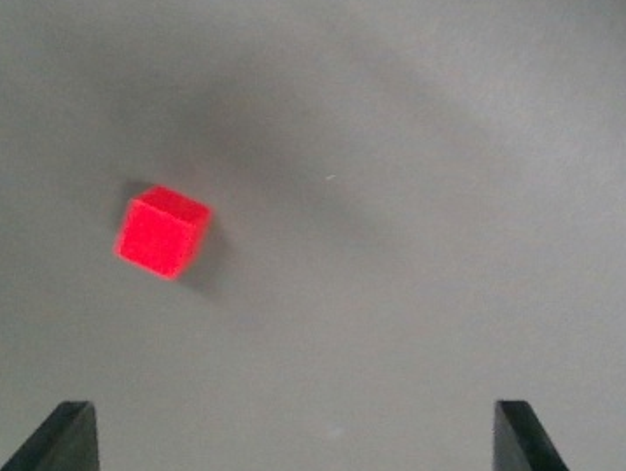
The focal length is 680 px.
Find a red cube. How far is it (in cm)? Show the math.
Location: (165, 223)
Opposite edges: (145, 268), (179, 193)
Span in pixels = √((179 - 145)² + (268 - 193)²) = 82 px
Physical span ≈ 4.7 cm
Depth = focal length · physical span / span in pixels = 680 · 4.7 / 82 = 39.0 cm
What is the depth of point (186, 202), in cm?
39.9
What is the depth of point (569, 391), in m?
0.40
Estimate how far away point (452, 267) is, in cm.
39.4
